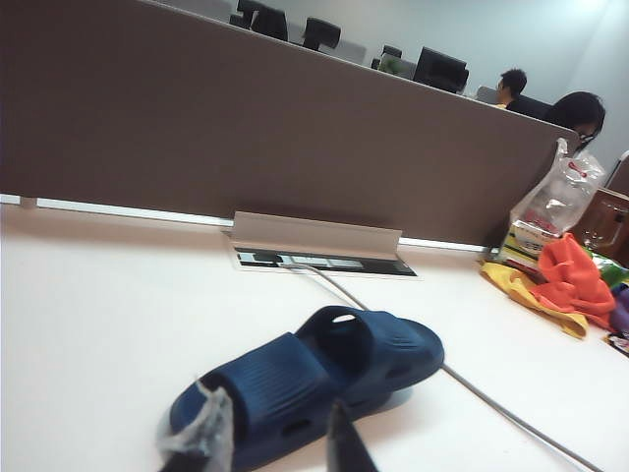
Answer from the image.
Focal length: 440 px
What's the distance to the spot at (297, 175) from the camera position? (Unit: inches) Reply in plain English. The spot at (297, 175) appears at a camera distance of 32.1 in.
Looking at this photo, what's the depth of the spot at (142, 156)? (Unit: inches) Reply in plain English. From where the picture was taken, the spot at (142, 156) is about 27.9 in away.
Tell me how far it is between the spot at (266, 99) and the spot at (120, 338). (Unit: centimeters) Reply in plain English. The 3D distance between the spot at (266, 99) and the spot at (120, 338) comes to 42.1 cm.
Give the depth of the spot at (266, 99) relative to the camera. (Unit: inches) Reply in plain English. The distance between the lens and the spot at (266, 99) is 28.4 in.
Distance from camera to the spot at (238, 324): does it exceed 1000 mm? No
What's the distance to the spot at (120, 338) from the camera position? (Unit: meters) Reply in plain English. The z-distance from the camera to the spot at (120, 338) is 0.516 m.
